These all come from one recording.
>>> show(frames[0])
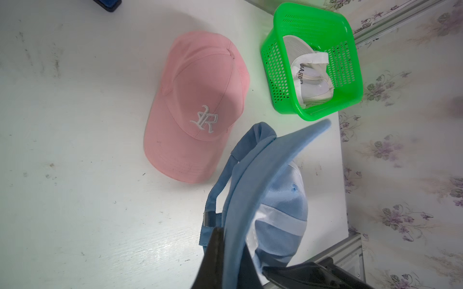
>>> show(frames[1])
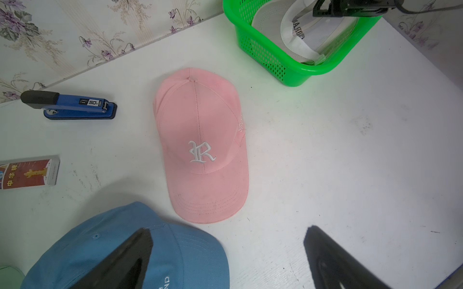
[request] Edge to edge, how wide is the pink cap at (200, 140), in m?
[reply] approx. 0.166 m
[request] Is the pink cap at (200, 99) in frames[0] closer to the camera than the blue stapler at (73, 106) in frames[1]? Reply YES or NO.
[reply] YES
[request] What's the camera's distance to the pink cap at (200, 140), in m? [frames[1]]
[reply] approx. 0.251 m
